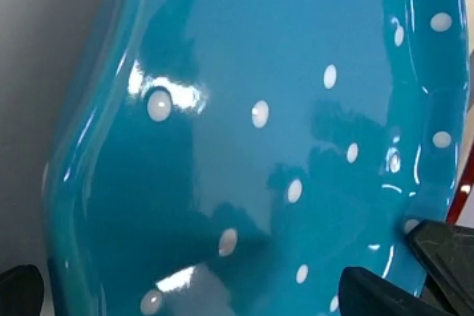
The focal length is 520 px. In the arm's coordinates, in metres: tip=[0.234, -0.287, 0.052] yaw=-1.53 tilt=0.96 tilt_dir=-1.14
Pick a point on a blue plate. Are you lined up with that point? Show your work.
Blue plate: pixel (262, 121)
Where the gripper would land, going straight down: (152, 257)
Offset right in the picture ~ 0.050 m
Offset up in the picture ~ 0.029 m
Picture right, in the arm's axes = (cos(yaw), sin(yaw)) = (cos(-1.53), sin(-1.53)) = (0.041, -0.999)
Picture up, in the arm's axes = (-sin(yaw), cos(yaw)) = (0.999, 0.041)
Move = offset right * picture right + offset up * picture up = 0.050 * (0.041, -0.999) + 0.029 * (0.999, 0.041) = (0.031, -0.049) m
Goal = tip + move = (0.234, -0.287) + (0.031, -0.049) = (0.265, -0.336) m
Distance to move = sqrt(0.031**2 + (-0.049)**2) = 0.058 m
Lined up (within 0.02 m)? 0.058 >= 0.02, so no
